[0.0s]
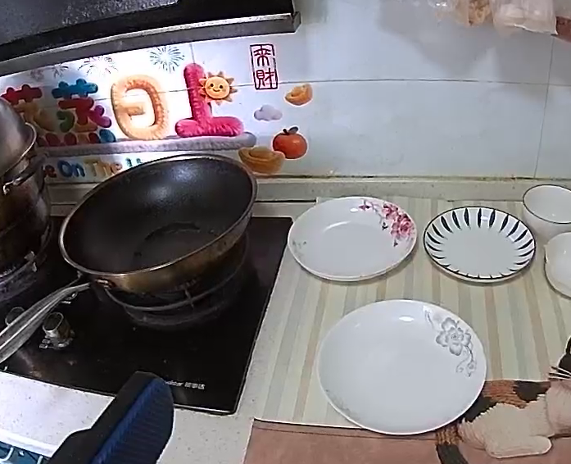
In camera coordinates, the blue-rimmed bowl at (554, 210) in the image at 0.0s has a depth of 75 cm.
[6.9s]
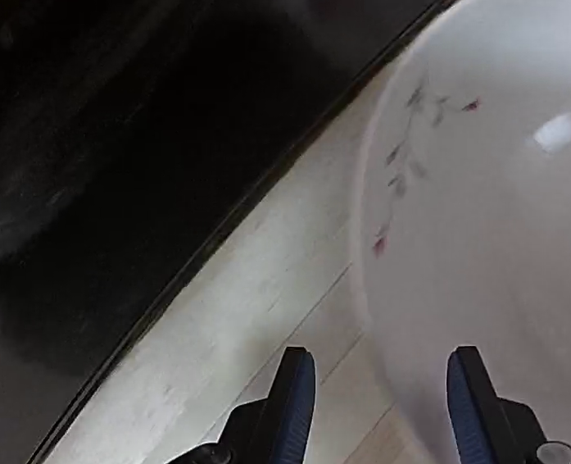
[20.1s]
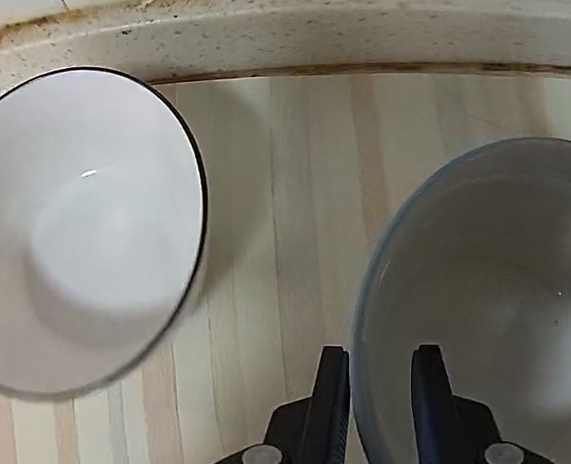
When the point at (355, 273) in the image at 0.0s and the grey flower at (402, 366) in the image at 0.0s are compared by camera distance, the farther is the point at (355, 273) in the image at 0.0s.
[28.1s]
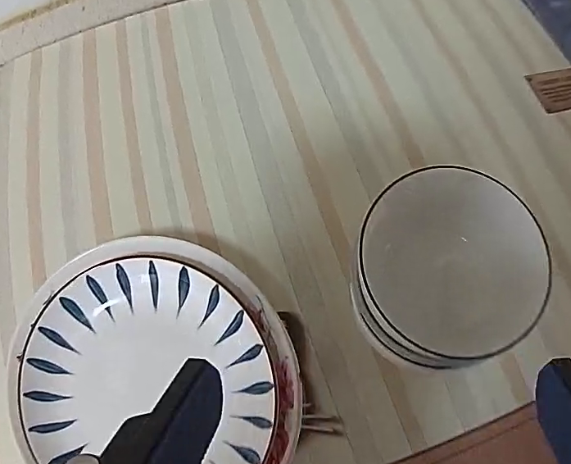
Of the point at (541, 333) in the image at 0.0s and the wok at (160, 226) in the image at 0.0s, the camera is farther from the wok at (160, 226) in the image at 0.0s.
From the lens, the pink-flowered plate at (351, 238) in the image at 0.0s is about 83 cm away.
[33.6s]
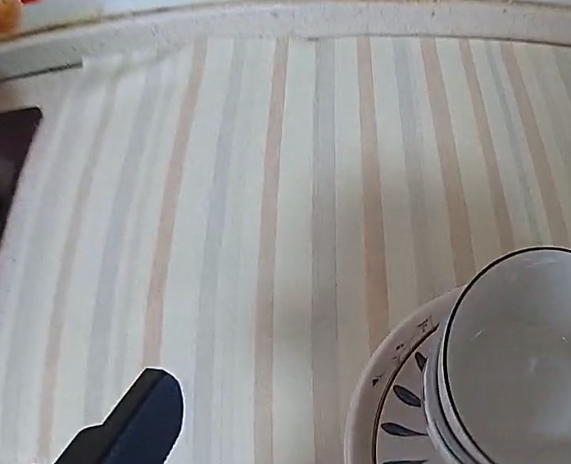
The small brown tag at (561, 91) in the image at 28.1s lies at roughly 42 cm from the camera.
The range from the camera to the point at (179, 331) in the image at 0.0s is 71 cm.
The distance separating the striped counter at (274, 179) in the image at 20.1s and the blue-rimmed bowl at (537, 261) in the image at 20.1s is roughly 12 cm.
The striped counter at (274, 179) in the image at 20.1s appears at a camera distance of 22 cm.
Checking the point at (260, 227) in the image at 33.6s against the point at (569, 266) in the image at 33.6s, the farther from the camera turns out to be the point at (260, 227) in the image at 33.6s.
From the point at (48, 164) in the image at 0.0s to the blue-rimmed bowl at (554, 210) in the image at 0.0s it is 103 cm.
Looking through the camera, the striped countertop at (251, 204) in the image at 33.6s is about 38 cm away.
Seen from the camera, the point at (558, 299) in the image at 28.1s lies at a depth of 35 cm.
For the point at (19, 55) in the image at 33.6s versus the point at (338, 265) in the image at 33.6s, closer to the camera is the point at (338, 265) in the image at 33.6s.
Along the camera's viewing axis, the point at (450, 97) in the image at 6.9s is 15 cm out.
